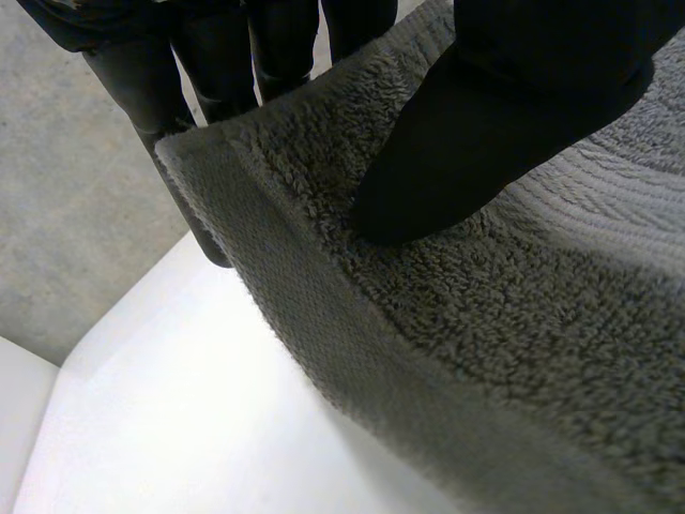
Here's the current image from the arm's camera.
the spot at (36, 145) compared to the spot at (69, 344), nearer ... the spot at (36, 145)
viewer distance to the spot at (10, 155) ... 46.2 cm
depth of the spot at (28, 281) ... 50.5 cm
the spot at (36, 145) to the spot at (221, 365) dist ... 37.6 cm
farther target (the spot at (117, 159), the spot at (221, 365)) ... the spot at (117, 159)
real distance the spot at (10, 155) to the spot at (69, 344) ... 23.9 cm
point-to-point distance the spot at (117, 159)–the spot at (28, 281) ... 18.3 cm
